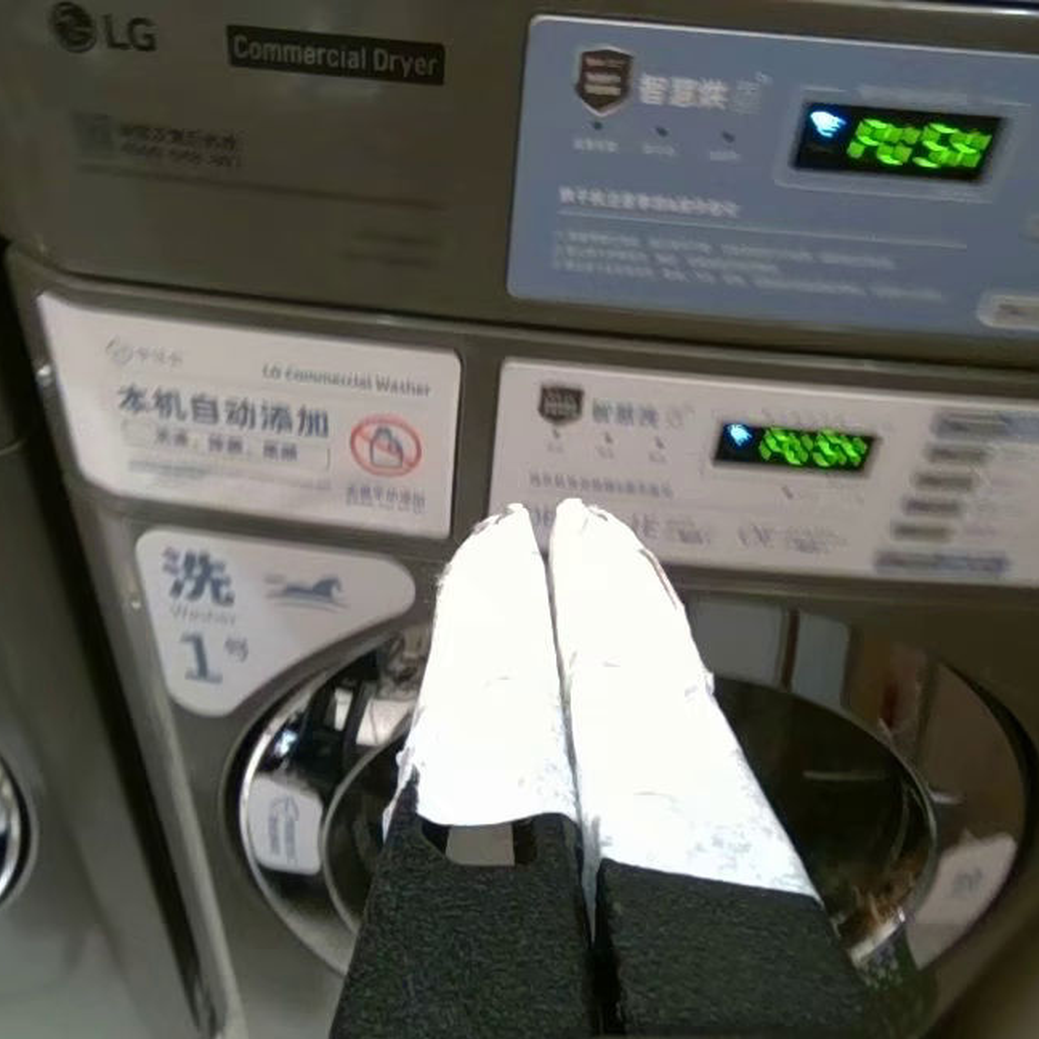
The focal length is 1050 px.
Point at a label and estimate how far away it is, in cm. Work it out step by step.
Location: (257, 422)
Edge pixels: (61, 392), (452, 448)
Span in pixels = √((452 − 61)² + (448 − 392)²) = 395 px
Actual span ≈ 18.8 cm
Depth = focal length × actual span / span in pixels = 1050 × 18.8 / 395 = 50.0 cm
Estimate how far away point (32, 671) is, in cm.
68.3
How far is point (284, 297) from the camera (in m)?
0.435
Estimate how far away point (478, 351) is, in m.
0.443
